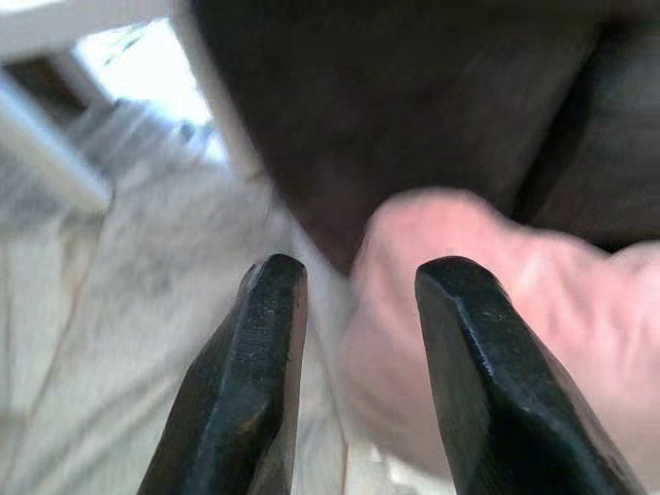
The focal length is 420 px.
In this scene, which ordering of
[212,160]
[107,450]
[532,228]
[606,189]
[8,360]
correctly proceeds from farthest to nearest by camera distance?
[212,160], [8,360], [107,450], [532,228], [606,189]

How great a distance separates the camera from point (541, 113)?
0.246m

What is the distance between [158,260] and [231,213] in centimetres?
14.1

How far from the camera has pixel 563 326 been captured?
0.872 feet

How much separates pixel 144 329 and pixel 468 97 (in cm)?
56.4

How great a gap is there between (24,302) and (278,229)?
0.439 metres

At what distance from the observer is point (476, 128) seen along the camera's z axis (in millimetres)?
262

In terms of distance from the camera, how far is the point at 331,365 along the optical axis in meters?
0.568

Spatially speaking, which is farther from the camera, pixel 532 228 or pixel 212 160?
pixel 212 160

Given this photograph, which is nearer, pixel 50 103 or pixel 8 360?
pixel 8 360

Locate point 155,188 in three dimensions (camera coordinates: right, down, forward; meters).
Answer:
(-0.331, -0.104, 0.764)

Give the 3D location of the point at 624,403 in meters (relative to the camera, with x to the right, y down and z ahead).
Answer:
(0.188, 0.103, 0.269)

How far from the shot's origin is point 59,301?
0.671 metres

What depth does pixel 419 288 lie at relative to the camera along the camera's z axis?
10.0 centimetres

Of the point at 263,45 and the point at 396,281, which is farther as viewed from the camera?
the point at 396,281

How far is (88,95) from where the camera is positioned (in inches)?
33.24

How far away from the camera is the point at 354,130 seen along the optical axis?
27.4cm

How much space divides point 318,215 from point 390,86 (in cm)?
15.6

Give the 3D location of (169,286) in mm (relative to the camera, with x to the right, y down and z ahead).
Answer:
(-258, 65, 649)

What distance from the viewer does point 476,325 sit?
0.220 feet

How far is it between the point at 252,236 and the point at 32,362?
14.94 inches

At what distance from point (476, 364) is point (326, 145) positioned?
0.807ft

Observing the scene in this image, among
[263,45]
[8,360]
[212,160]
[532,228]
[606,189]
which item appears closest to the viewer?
[263,45]
